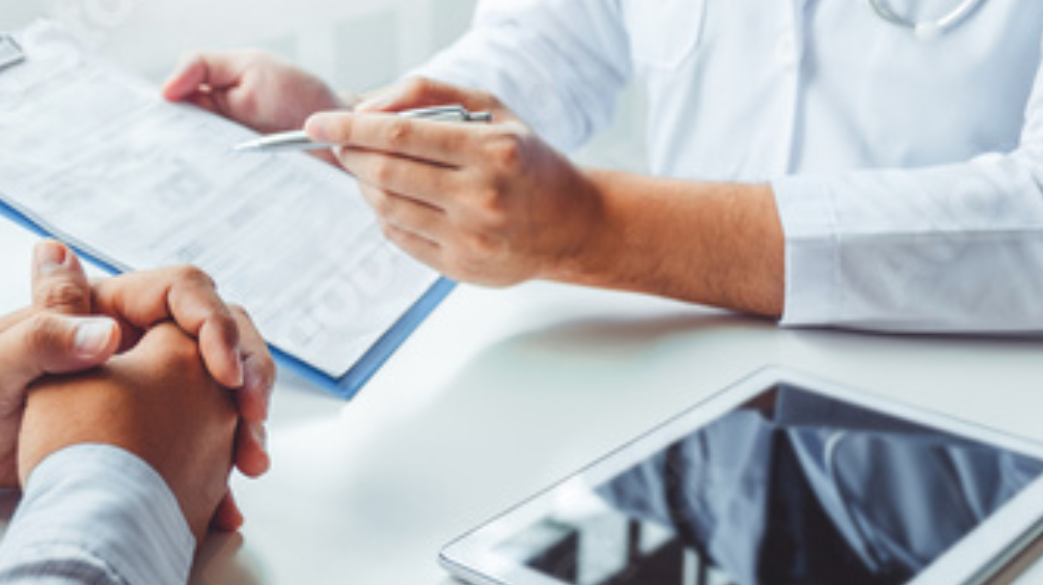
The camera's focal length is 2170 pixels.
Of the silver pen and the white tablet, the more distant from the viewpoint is the silver pen.
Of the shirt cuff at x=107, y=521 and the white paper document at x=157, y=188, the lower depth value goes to the shirt cuff.
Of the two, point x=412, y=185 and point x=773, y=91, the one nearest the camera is point x=412, y=185.
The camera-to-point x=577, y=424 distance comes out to 98.2 cm.
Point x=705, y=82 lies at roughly 136.4 cm from the camera.
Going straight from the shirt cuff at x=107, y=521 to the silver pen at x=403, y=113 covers 37.8 cm.
